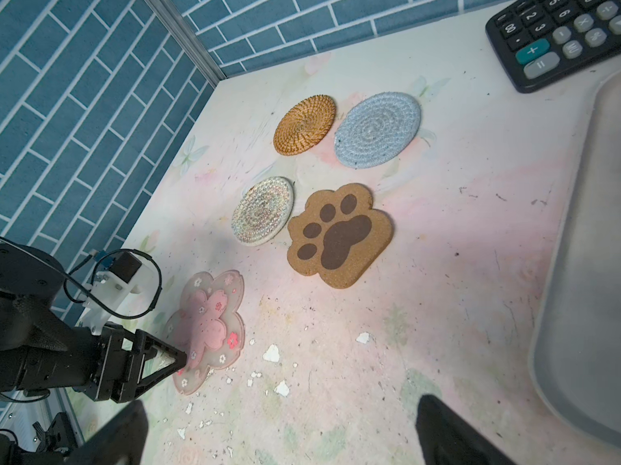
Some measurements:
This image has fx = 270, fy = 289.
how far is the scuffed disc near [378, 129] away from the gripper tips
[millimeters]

Looks like 342 millimeters.

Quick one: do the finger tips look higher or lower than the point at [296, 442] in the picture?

The finger tips are higher in the picture.

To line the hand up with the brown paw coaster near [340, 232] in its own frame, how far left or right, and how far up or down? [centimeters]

The gripper should go 7.4 centimeters right and 3.1 centimeters down.

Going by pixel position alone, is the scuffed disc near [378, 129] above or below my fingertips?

In the picture, the scuffed disc near [378, 129] is above the fingertips.

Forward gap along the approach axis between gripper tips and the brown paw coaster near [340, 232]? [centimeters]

22.5 centimeters forward.

